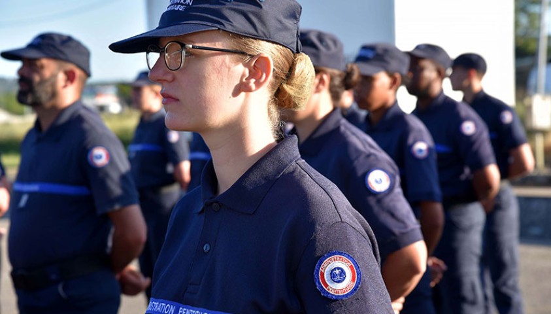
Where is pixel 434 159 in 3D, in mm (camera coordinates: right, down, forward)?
(876, 13, 4070)

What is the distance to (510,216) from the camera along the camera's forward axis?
19.6ft

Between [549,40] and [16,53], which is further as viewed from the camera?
[549,40]

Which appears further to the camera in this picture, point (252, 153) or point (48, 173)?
point (48, 173)

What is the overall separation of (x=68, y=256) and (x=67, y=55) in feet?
3.73

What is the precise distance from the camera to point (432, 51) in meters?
5.49

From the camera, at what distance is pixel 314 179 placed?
1.76 m

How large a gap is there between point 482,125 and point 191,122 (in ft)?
12.6

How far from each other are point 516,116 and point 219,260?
5.08 metres

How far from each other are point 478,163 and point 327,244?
382 cm

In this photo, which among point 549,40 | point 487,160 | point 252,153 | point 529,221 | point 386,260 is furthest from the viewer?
point 549,40

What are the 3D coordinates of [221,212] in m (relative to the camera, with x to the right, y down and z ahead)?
(-0.13, 0.13, 1.80)

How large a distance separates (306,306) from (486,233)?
186 inches

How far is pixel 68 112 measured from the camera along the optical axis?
3930 millimetres

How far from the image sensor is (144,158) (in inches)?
279

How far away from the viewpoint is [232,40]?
178cm

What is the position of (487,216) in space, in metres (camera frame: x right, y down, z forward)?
(1.71, 0.48, 6.00)

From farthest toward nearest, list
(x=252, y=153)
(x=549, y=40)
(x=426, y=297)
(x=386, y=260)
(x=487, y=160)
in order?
(x=549, y=40) > (x=487, y=160) > (x=426, y=297) > (x=386, y=260) > (x=252, y=153)

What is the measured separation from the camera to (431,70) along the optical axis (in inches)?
215

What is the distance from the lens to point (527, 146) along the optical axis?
241 inches

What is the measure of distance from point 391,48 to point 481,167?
1200 mm

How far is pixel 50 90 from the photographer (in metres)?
4.00

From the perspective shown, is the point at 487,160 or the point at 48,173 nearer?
the point at 48,173
